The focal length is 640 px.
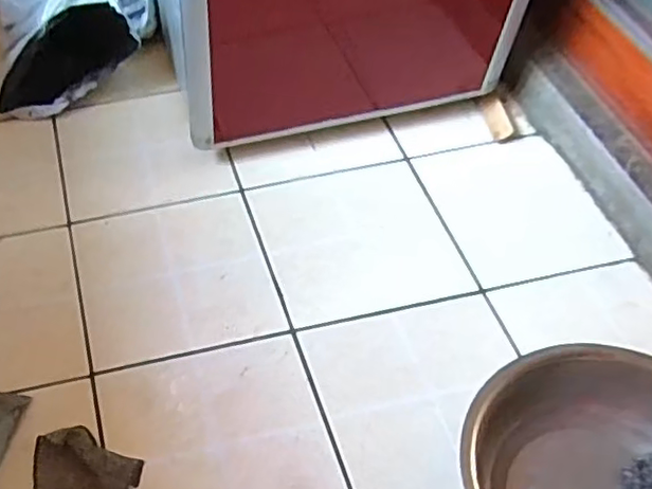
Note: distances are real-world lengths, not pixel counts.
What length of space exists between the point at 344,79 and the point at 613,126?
44.6 cm

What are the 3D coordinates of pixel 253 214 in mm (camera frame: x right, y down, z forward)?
(-125, -47, 1081)

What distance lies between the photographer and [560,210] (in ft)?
3.820

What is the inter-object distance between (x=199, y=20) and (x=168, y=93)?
0.294 m

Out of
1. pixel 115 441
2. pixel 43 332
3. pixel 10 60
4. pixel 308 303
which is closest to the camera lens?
pixel 115 441

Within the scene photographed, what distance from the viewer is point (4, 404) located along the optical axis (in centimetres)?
78.8

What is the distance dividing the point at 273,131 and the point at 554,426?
0.676 m

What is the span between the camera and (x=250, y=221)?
1068 mm

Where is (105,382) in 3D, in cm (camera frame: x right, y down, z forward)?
(-31.4, 19.5, 85.8)

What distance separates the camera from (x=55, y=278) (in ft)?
3.133

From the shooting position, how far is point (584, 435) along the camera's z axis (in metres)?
0.856

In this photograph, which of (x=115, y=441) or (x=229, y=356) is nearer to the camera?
(x=115, y=441)

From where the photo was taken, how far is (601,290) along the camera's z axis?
1072 mm

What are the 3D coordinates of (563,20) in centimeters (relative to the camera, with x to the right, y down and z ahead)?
(38.8, -36.8, 127.4)

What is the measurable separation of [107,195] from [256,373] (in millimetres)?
432

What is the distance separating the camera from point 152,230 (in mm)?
1045

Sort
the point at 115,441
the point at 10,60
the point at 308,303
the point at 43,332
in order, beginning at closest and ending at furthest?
1. the point at 115,441
2. the point at 43,332
3. the point at 308,303
4. the point at 10,60

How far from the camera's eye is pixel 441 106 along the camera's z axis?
1273 mm

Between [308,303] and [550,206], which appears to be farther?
[550,206]

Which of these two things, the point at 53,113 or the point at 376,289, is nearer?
the point at 376,289

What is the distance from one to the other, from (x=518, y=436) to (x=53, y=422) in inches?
23.99

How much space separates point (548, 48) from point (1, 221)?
1008 millimetres

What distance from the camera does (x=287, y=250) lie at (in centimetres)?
104.1
